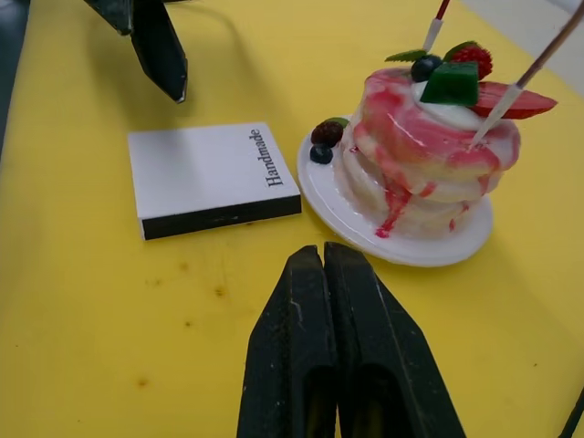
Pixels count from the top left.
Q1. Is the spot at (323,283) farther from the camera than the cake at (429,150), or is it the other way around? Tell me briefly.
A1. The cake at (429,150) is farther.

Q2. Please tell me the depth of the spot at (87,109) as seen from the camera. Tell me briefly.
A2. Roughly 234 millimeters.

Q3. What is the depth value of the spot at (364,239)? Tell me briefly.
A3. 186 millimeters or so.

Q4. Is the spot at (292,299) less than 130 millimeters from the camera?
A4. yes

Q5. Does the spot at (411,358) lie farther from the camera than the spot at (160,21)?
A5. no

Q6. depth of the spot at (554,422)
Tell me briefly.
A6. It's 165 millimeters away.

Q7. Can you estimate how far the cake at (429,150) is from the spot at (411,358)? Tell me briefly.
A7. About 113 millimeters.

